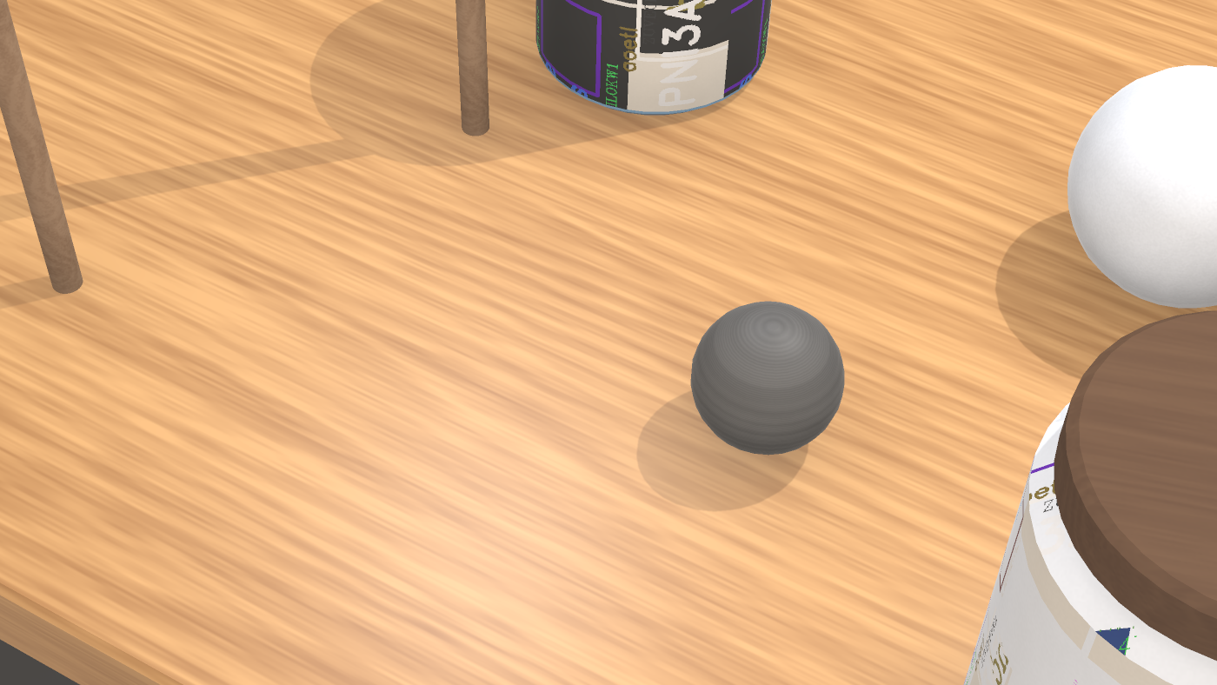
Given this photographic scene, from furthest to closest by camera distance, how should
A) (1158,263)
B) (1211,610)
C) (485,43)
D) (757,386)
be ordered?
1. (485,43)
2. (1158,263)
3. (757,386)
4. (1211,610)

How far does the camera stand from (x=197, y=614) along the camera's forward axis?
0.461 metres

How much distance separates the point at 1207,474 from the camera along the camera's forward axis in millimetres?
336

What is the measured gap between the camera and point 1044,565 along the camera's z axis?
34.8 centimetres

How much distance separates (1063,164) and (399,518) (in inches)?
9.27

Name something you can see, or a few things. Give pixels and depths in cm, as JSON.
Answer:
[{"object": "ball", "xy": [768, 377], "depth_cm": 47.0}]

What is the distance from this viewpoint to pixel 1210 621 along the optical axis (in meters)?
0.320

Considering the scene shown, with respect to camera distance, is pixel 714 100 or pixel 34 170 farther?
pixel 714 100

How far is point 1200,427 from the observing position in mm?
343

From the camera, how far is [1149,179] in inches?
19.44

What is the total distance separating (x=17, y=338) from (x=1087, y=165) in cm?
29.6

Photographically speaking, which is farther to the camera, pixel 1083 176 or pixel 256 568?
pixel 1083 176

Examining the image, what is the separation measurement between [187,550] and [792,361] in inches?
6.26

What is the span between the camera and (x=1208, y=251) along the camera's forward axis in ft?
1.621

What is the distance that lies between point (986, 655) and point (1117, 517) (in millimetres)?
71

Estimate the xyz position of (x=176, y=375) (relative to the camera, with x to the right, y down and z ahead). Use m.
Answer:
(-0.117, 0.009, 0.512)

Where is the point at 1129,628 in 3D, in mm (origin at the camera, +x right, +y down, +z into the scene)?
(92, 51, 334)

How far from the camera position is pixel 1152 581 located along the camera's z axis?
0.323 metres
